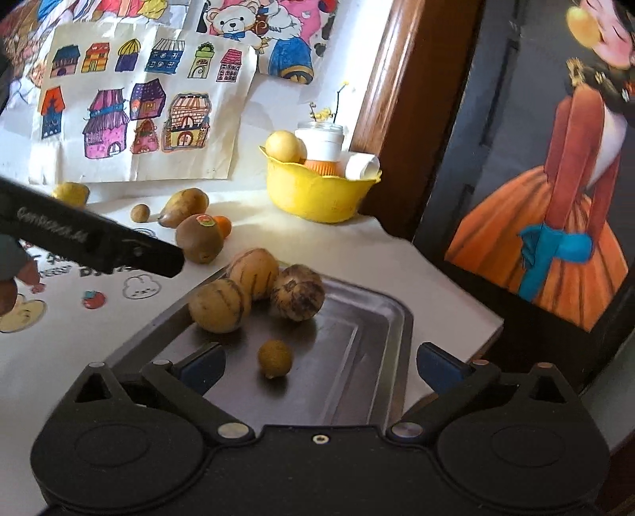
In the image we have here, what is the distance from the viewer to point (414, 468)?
44mm

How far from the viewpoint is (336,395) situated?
0.685 ft

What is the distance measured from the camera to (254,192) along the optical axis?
0.555 m

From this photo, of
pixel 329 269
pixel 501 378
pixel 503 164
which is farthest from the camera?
pixel 503 164

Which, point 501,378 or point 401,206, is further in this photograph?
point 401,206

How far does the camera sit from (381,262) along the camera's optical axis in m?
0.437

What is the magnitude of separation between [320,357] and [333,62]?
0.559 metres

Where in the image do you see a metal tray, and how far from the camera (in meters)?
[369,330], 0.282 meters

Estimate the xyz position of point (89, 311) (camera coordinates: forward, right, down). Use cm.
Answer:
(21.1, -21.3, 3.5)

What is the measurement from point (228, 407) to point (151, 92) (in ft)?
1.464

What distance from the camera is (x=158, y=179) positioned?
0.432m

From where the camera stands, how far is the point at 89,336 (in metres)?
0.190

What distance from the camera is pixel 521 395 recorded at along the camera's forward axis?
60 mm

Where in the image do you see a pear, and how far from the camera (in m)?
(185, 206), 0.358 m

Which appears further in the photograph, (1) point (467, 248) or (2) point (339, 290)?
(1) point (467, 248)

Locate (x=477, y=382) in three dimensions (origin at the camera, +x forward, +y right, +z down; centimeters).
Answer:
(7.3, 4.5, 3.1)

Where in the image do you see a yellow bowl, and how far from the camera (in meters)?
[318, 195], 0.443 meters

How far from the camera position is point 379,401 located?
0.203 m

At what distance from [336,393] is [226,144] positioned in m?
0.455

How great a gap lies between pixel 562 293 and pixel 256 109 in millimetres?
909

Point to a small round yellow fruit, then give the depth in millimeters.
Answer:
(275, 358), 205 millimeters

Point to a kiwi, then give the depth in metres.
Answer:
(199, 238), 0.299 metres
